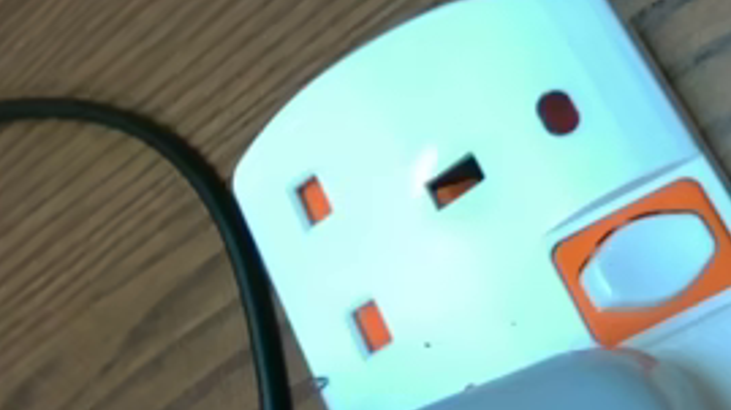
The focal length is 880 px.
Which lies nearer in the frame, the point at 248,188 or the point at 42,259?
the point at 248,188

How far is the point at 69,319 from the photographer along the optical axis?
205mm

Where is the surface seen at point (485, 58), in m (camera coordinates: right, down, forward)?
(0.017, -0.021, 0.127)

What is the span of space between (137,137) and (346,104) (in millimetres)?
74

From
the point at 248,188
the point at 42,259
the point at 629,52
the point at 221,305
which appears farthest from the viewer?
the point at 42,259

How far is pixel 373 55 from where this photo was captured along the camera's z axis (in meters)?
0.14

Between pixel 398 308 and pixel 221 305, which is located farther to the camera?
pixel 221 305

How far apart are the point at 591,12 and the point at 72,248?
0.13m

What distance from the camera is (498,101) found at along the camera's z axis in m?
0.12

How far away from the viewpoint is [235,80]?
0.611ft

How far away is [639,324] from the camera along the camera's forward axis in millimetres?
111

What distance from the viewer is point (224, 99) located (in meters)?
0.19

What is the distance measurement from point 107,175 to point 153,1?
40 millimetres

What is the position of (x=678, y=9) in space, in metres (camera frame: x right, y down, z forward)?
(0.050, -0.031, 0.139)

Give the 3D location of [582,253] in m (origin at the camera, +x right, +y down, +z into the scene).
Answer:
(0.029, 0.007, 0.117)

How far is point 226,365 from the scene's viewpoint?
0.589ft

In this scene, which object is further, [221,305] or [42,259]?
[42,259]

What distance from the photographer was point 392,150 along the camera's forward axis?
13.4cm

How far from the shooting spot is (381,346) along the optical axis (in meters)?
0.13

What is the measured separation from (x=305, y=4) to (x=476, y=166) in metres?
0.07

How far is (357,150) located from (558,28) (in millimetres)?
35

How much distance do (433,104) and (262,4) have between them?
0.222 ft

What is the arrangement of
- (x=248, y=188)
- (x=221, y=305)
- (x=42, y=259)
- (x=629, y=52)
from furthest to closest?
(x=42, y=259) → (x=221, y=305) → (x=248, y=188) → (x=629, y=52)
